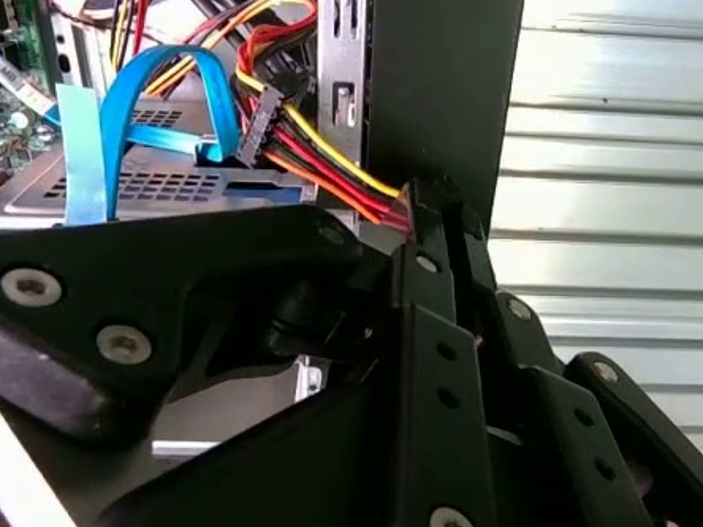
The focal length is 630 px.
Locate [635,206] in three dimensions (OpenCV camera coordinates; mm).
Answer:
(171, -34, 368)

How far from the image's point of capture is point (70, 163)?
13.2cm

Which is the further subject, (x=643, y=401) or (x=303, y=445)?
(x=643, y=401)

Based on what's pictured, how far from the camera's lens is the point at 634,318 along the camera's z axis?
0.41 m

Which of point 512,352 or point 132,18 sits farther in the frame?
point 132,18

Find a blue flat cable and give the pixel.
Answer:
(116, 117)

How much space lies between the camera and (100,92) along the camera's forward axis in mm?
330

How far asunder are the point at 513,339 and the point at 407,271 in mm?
24

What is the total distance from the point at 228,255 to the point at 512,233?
0.30m

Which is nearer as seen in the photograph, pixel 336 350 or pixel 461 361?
pixel 461 361

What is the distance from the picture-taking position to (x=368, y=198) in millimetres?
165

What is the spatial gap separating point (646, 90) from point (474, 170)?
220 millimetres

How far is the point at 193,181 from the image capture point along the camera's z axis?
23.7 centimetres

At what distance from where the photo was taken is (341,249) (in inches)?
4.54

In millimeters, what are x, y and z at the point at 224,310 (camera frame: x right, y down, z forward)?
(-20, 8, 101)

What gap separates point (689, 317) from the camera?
1.341 feet

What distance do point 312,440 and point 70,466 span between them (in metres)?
0.03

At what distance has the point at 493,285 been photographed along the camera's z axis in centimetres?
13.7
